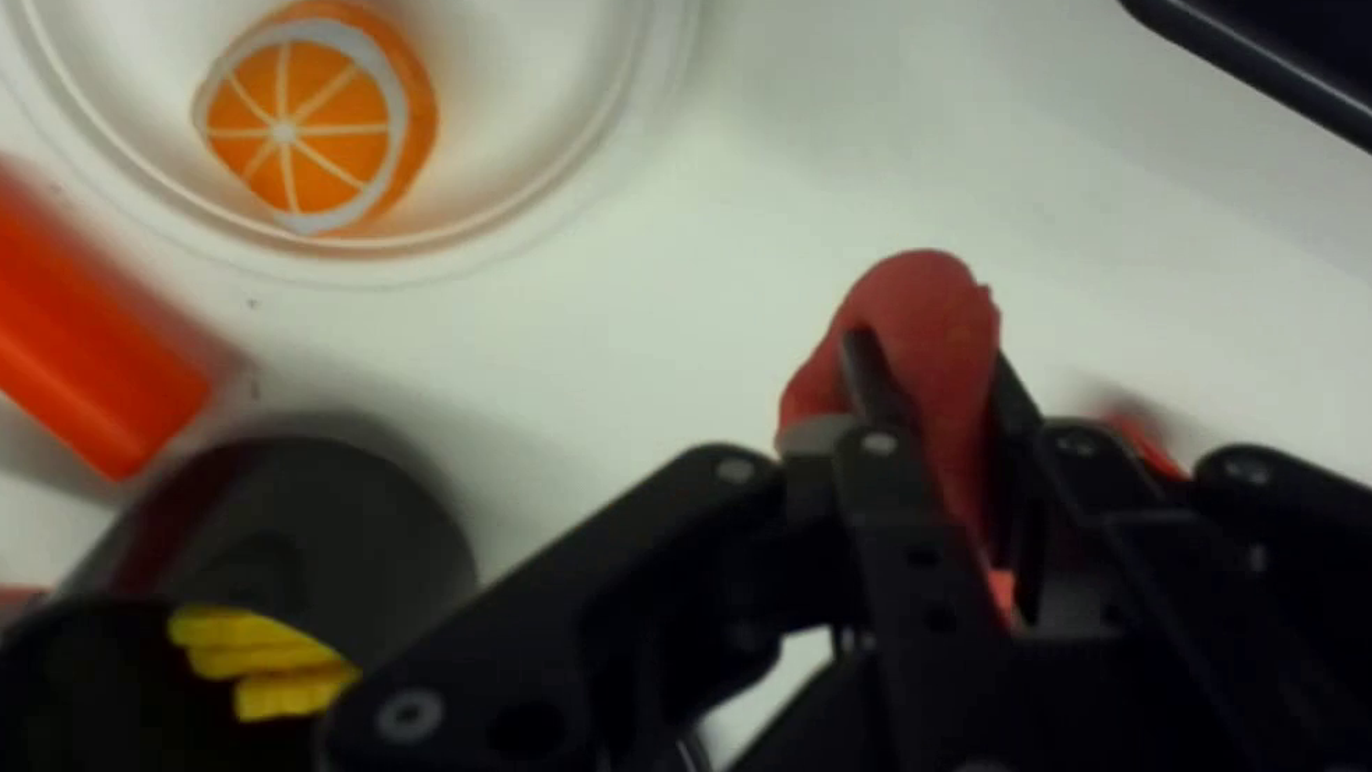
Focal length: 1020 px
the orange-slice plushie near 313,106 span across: 49 millimetres.
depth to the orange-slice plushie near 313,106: 230 millimetres.
